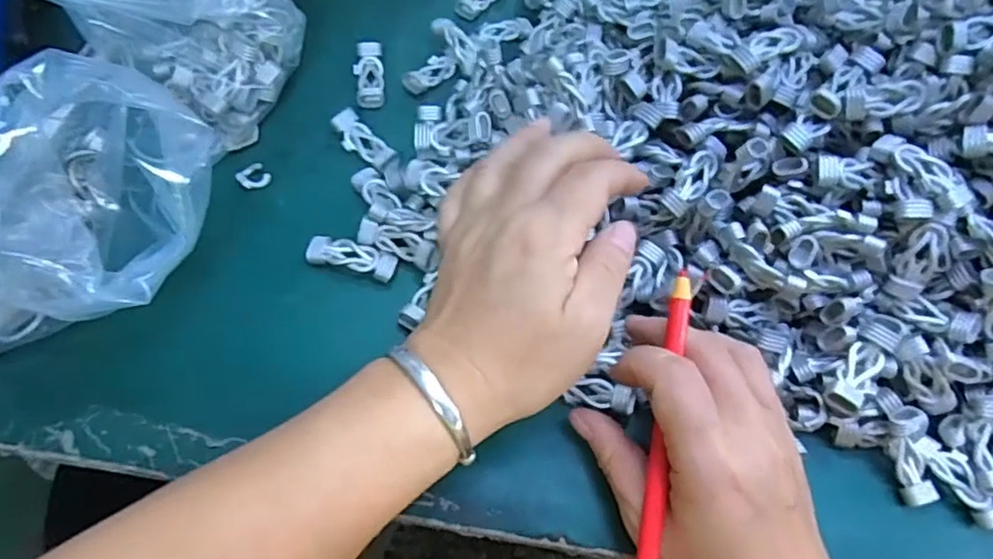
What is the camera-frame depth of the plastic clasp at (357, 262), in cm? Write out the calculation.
Edges: (307, 245), (396, 268)
Actual size across the line of sight ≈ 4.8 cm
Apparent size = √((396 - 307)² + (268 - 245)²) = 92 px
Focal length ≈ 610 px
Depth = focal length · actual size / apparent size = 610 · 4.8 / 92 = 31.8 cm
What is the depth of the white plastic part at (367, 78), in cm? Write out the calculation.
Edges: (367, 41), (371, 108)
Actual size across the line of sight ≈ 4.1 cm
Apparent size = √((371 - 367)² + (108 - 41)²) = 67 px
Depth = focal length · actual size / apparent size = 610 · 4.1 / 67 = 37.3 cm
